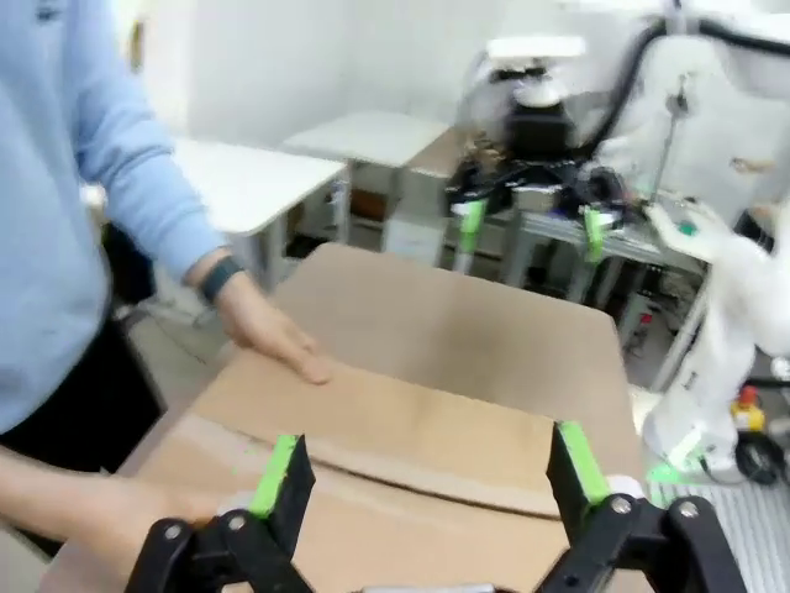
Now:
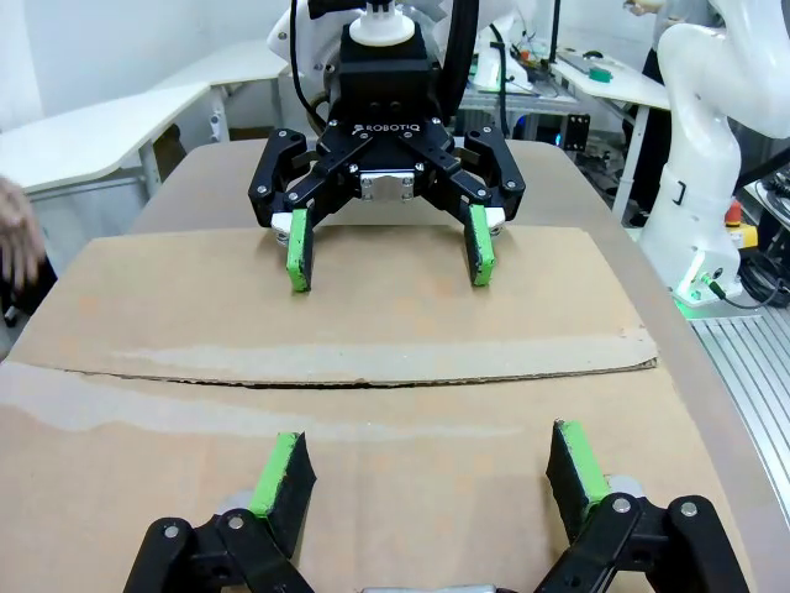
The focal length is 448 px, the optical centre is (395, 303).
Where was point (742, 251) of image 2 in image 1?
[743, 432]
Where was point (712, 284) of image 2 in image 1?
[700, 458]
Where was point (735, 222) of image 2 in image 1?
[746, 405]
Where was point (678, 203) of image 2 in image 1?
[686, 388]
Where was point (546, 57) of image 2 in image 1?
[646, 198]
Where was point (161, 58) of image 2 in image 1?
[300, 108]
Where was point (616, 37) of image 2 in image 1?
[722, 181]
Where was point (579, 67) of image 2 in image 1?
[671, 216]
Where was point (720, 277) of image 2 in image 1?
[712, 452]
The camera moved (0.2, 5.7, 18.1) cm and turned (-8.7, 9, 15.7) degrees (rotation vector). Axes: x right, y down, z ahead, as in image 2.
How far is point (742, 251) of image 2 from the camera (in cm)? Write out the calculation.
In image 1: (743, 432)
Lens distortion: too large to triangulate
Depth by eye ~ 63.1 cm
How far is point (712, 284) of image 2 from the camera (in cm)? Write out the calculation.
In image 1: (700, 458)
Lens distortion: too large to triangulate
Depth by eye ~ 54.5 cm
